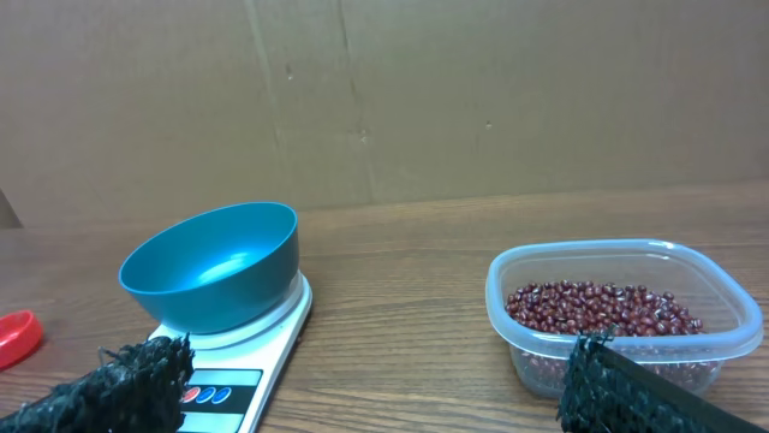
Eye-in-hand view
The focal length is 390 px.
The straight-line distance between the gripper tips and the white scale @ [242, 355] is 28.8 centimeters.
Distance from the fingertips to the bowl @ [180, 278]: 39.2 centimeters.
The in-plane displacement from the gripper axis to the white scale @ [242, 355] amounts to 12.3 centimeters to the left and 18.2 centimeters down.
